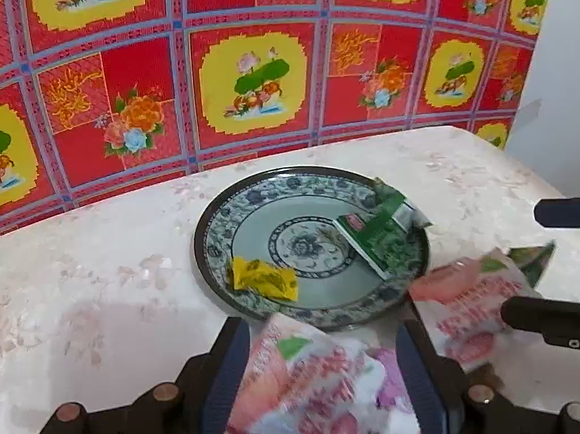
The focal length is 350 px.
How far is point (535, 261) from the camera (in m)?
0.212
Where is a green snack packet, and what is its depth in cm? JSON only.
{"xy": [532, 260], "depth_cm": 21.1}
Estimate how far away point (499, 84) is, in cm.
48.6
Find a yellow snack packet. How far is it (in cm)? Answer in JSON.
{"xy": [276, 283], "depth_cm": 22.0}
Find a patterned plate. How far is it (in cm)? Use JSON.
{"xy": [273, 217], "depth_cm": 28.9}
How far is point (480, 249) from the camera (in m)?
0.282
